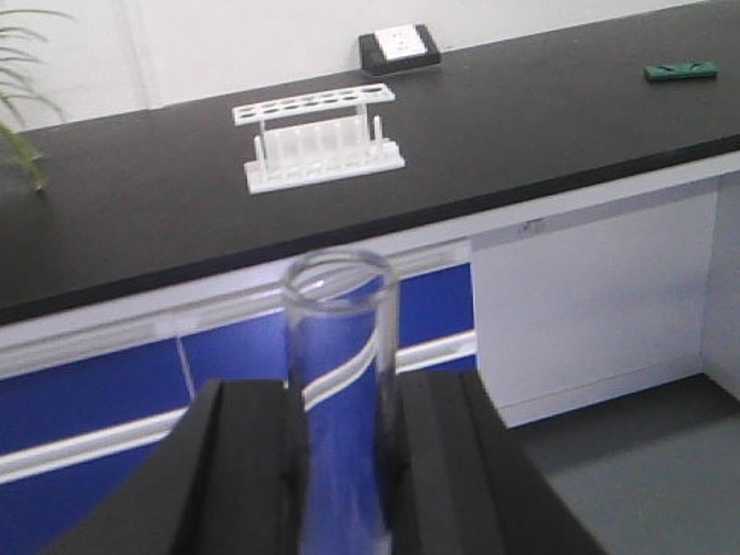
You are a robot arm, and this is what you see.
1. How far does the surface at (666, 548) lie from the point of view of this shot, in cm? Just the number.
137.6
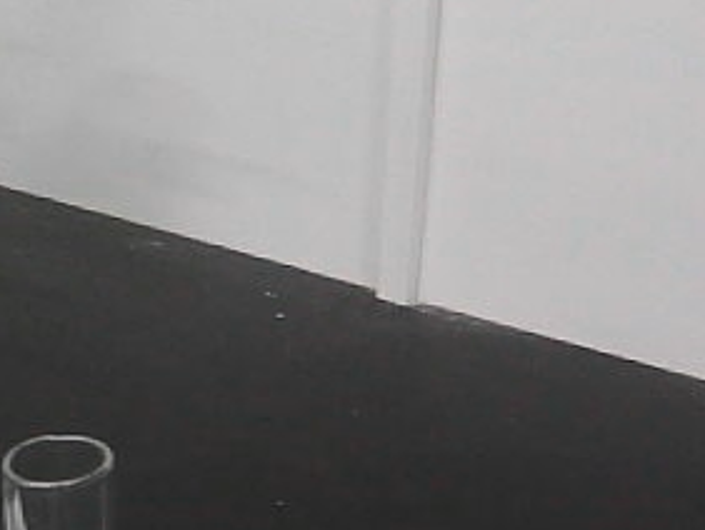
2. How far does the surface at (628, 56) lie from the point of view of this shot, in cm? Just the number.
71.2
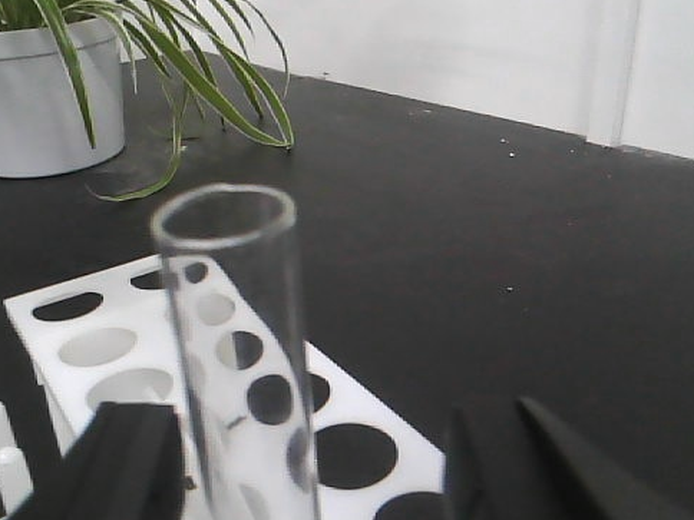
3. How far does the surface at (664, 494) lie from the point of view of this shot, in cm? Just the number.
28.2
